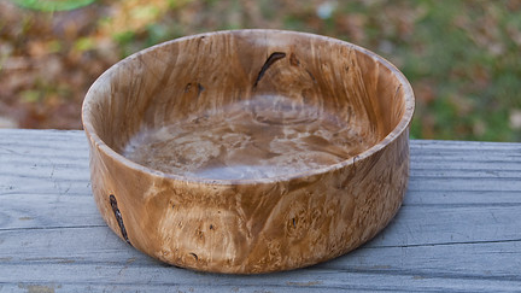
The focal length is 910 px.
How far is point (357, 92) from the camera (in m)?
0.633
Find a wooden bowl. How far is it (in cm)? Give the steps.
Pixel: (249, 148)
Edge pixels: (92, 156), (408, 144)
Size in pixels = √((408 - 92)² + (156 - 144)²) = 316 px
Physical size ≈ 20.8 cm
Depth = focal length × physical size / size in pixels = 910 × 20.8 / 316 = 59.9 cm
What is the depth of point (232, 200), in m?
0.471
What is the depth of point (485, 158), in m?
0.632
